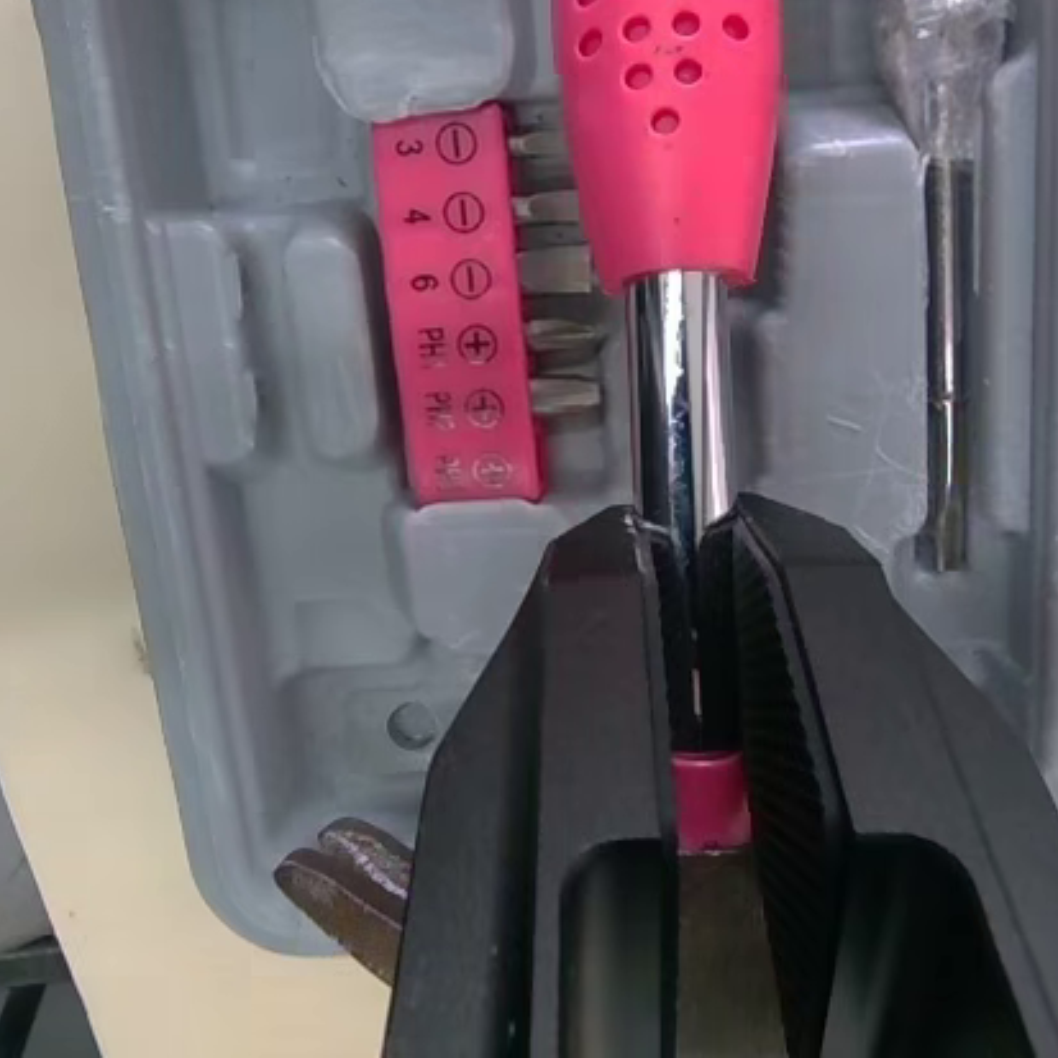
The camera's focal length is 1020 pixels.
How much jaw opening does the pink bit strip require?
0.6 in
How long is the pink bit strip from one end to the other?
1.8 in
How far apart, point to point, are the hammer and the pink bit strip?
1.6 in
